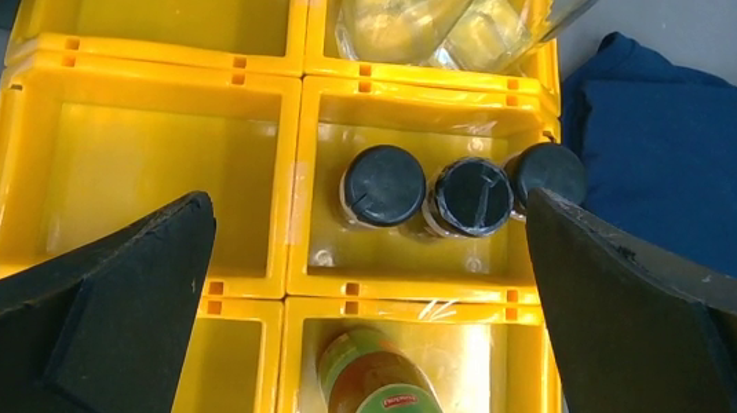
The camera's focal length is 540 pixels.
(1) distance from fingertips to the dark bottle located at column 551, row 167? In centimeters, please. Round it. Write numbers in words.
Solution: sixteen centimetres
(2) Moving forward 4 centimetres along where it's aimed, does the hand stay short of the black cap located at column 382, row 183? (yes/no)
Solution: yes
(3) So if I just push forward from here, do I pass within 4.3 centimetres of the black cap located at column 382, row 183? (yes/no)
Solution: no
